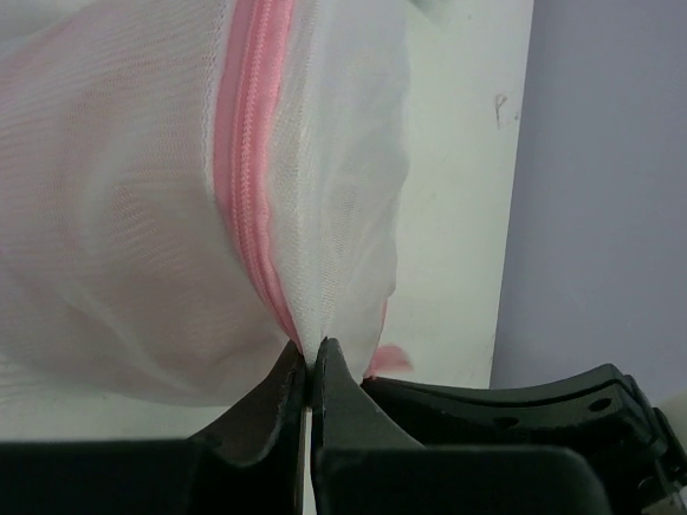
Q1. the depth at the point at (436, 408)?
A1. Close to 18.1 cm.

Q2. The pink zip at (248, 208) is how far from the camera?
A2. About 9.6 cm from the camera.

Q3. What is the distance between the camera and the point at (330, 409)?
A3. Close to 8.7 cm.

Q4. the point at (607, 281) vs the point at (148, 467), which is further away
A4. The point at (607, 281) is farther.

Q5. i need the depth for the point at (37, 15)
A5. 19.7 cm from the camera.

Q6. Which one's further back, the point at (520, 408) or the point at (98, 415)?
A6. That would be the point at (98, 415).

